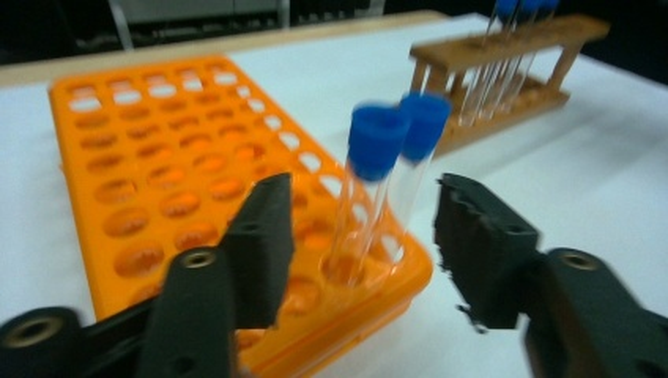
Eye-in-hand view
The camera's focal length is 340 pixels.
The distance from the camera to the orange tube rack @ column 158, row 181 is 16.9cm.
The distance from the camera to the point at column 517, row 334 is 17.9cm.
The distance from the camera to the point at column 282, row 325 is 11.9cm.
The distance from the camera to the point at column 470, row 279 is 8.1cm.
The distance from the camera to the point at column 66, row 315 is 5.6cm.
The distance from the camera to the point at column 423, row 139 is 10.9cm.
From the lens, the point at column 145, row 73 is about 24.6cm away.
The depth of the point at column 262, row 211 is 8.1cm.
